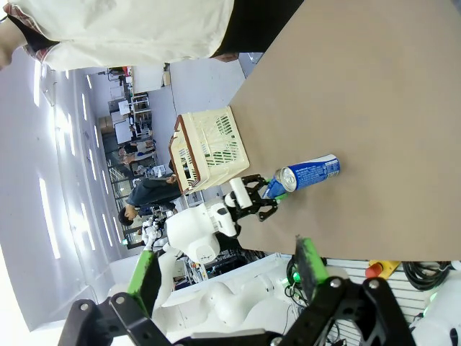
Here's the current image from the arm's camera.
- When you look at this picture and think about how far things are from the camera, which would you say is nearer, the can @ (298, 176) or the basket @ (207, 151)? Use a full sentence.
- From the camera's viewpoint, the closer of the can @ (298, 176) and the basket @ (207, 151) is the can.
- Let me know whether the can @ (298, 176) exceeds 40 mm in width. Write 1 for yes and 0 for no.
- 1
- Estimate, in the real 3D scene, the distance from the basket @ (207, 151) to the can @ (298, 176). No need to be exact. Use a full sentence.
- The distance of the basket @ (207, 151) from the can @ (298, 176) is about 455 mm.
